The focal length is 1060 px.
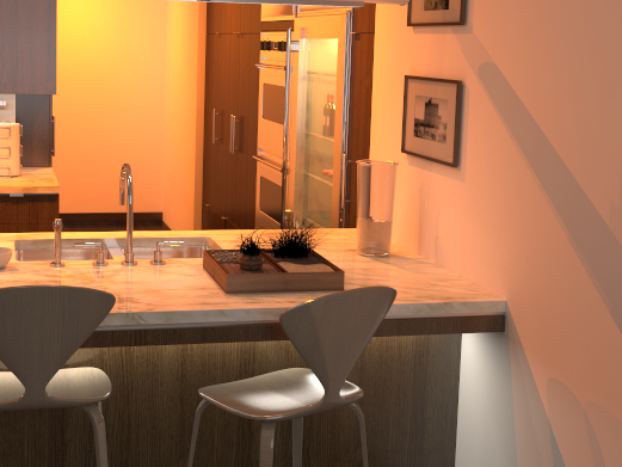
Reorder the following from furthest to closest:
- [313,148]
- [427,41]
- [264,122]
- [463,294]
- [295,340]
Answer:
[264,122] > [313,148] > [427,41] > [463,294] > [295,340]

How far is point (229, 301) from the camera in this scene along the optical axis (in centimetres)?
321

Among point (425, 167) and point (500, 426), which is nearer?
point (500, 426)

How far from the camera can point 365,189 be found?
392 centimetres

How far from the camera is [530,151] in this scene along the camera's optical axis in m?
3.20

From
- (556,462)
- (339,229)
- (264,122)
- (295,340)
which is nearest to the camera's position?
(295,340)

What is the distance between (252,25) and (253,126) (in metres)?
0.64

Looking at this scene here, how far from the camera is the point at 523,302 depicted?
10.7 feet

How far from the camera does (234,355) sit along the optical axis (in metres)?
3.47

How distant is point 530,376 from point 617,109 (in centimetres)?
90

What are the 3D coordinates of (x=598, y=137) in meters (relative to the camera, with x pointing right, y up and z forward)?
(0.76, 0.26, 2.85)

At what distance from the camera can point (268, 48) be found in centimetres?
621

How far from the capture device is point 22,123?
20.1 feet

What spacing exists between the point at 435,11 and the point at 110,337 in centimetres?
169

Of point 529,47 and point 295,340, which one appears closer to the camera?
point 295,340

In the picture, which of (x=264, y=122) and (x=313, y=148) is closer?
(x=313, y=148)

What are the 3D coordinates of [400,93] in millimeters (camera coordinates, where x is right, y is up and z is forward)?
(353, 552, 4183)

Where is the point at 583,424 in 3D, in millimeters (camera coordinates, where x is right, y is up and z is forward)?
(738, -517, 2970)

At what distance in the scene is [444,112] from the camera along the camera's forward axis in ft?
12.3

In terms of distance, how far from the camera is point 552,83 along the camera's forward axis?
121 inches

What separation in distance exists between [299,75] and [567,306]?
114 inches

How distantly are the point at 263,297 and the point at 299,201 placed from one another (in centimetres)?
249

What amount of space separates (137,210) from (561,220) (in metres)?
7.21
